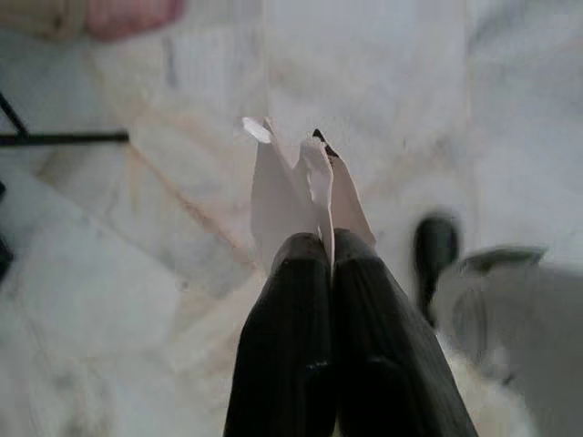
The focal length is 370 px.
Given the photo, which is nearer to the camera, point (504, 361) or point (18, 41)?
point (504, 361)

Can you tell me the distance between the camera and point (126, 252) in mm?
801

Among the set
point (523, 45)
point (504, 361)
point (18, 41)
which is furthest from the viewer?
point (18, 41)

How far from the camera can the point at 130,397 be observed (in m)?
0.826

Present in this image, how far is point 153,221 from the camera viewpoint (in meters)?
0.767

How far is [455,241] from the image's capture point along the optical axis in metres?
0.605

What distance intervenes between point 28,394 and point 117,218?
0.513m

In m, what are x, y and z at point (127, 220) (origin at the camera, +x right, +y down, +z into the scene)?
(-0.350, 0.007, 0.794)

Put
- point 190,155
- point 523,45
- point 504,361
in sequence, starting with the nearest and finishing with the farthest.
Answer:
point 504,361
point 523,45
point 190,155

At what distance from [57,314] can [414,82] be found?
924 millimetres

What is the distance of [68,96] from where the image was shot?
85.8 cm

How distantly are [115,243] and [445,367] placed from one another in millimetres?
855

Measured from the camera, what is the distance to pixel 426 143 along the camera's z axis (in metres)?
0.610

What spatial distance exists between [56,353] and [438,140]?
964 millimetres

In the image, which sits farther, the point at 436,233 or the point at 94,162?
the point at 94,162

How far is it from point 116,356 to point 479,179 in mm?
833

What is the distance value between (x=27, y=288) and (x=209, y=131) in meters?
0.616

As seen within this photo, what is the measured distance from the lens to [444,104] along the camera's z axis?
0.599 metres

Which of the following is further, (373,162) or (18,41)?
(18,41)

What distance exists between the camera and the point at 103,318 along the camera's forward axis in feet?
2.739

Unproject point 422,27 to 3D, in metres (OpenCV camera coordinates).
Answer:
(0.218, -0.312, 0.596)

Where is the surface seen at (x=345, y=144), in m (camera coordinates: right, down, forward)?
(0.098, -0.128, 0.642)

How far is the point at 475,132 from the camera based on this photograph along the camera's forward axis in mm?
591
